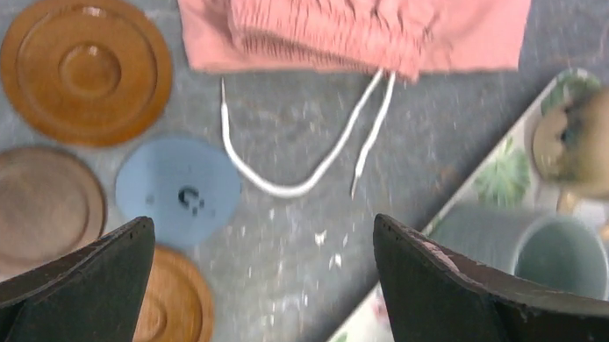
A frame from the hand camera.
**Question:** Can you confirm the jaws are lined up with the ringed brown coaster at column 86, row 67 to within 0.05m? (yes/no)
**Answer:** no

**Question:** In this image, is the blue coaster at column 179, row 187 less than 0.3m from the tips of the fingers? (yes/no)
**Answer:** yes

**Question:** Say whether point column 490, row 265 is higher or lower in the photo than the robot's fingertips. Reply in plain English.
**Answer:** In the photo, point column 490, row 265 appears lower than the robot's fingertips.

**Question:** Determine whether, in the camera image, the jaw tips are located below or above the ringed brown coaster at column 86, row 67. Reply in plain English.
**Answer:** In the camera image, the jaw tips are below the ringed brown coaster at column 86, row 67.

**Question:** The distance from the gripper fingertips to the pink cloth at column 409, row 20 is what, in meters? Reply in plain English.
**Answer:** The straight-line distance between the gripper tips and the pink cloth at column 409, row 20 is 0.22m.

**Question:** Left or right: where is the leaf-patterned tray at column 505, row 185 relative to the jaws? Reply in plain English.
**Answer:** The leaf-patterned tray at column 505, row 185 is positioned to the gripper's right.

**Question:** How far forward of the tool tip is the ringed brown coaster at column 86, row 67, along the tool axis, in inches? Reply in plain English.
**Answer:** Moving straight along its axis, the tool tip reaches the level of the ringed brown coaster at column 86, row 67 after 6in.

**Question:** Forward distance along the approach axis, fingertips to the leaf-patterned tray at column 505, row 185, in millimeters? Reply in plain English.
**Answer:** The gripper's remaining advance to be level with the leaf-patterned tray at column 505, row 185 is 143mm.

